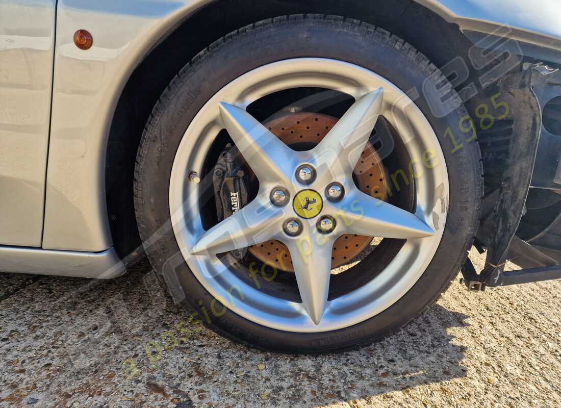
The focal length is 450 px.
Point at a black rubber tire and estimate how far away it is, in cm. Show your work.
Pixel: (261, 54)
Edges: (157, 104), (471, 241)
Span in the image = sqrt((471 - 157)^2 + (241 - 104)^2) = 343 px
Actual span: about 61.0 cm
Distance from the camera = focal length * actual span / span in the image = 450 * 61.0 / 343 = 80.0 cm
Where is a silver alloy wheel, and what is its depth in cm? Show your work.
Pixel: (326, 173)
Edges: (183, 256), (434, 137)
Span in the image = sqrt((434 - 183)^2 + (256 - 137)^2) = 278 px
Actual span: about 50.9 cm
Distance from the camera = focal length * actual span / span in the image = 450 * 50.9 / 278 = 82.4 cm
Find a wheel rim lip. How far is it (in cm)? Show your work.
Pixel: (359, 296)
Edges: (261, 323), (359, 67)
Span in the image = sqrt((359 - 261)^2 + (323 - 67)^2) = 274 px
Actual span: about 50.2 cm
Distance from the camera = focal length * actual span / span in the image = 450 * 50.2 / 274 = 82.4 cm
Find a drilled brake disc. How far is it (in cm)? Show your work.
Pixel: (362, 174)
Edges: (325, 116), (331, 266)
Span in the image = sqrt((331 - 325)^2 + (266 - 116)^2) = 150 px
Actual span: about 29.8 cm
Distance from the camera = focal length * actual span / span in the image = 450 * 29.8 / 150 = 89.4 cm
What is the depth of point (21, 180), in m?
0.792
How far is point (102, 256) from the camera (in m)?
0.842
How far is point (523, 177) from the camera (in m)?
0.847
